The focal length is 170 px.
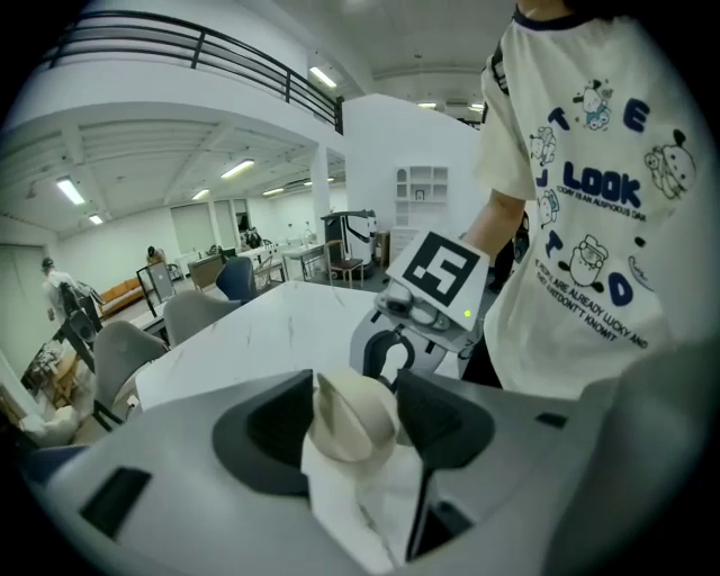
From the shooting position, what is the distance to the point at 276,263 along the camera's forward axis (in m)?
2.087

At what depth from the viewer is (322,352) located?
35.8 centimetres

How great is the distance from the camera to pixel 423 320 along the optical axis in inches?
5.93

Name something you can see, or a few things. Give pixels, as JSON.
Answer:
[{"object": "container", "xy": [354, 416]}]

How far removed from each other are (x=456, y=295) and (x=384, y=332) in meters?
0.083

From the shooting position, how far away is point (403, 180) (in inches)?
114.48

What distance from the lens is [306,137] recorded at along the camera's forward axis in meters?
2.094

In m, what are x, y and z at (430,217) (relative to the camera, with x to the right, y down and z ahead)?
(1.434, -1.379, 3.030)

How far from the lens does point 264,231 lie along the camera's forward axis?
5.325 metres

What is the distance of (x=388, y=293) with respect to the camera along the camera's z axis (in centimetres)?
15.6

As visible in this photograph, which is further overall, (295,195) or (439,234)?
(295,195)

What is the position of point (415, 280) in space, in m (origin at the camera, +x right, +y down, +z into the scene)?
(0.053, -0.006, 0.148)

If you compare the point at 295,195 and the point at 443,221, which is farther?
the point at 295,195

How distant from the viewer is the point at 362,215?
7.923 ft

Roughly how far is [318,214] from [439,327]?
10.428 feet

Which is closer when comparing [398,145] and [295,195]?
[398,145]

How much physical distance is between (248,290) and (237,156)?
3692 mm

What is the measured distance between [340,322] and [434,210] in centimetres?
332.8
